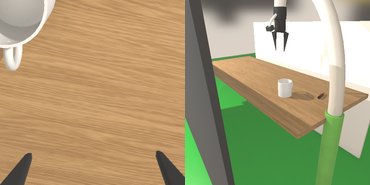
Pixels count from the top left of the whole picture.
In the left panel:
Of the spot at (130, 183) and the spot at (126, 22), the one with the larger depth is the spot at (130, 183).
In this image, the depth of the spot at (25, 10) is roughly 365 mm.
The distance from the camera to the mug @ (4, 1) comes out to 359 mm.
